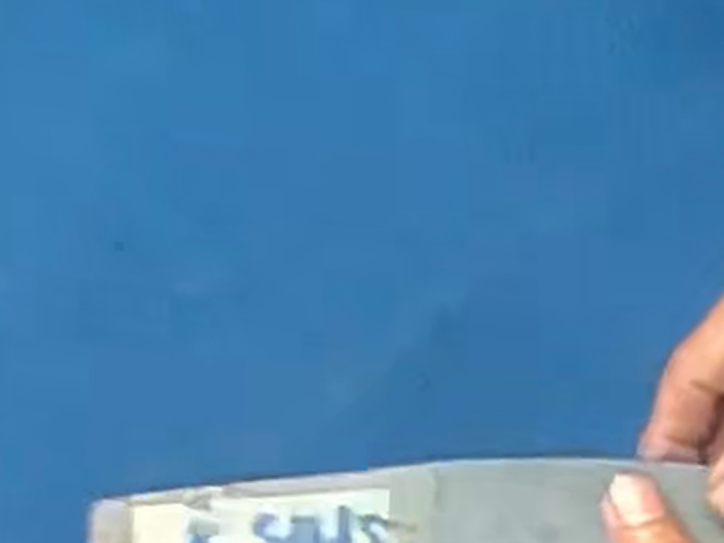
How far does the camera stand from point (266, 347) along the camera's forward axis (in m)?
0.483

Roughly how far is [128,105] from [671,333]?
0.220 metres

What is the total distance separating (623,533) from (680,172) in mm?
176

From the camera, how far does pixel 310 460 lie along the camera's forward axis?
1.519 ft

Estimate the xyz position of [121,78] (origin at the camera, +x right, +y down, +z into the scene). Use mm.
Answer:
(-89, -72, 541)

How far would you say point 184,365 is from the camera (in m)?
0.480

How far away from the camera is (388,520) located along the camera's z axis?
363mm

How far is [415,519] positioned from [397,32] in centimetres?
23.2

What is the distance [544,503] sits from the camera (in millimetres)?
368

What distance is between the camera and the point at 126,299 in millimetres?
495

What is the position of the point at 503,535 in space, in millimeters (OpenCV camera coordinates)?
(38, 70, 364)

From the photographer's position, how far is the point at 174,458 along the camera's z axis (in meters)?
0.464

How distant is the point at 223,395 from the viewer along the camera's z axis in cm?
47.4

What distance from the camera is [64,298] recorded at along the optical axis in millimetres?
497

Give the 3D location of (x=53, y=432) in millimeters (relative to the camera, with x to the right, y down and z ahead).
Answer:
(-101, 54, 472)
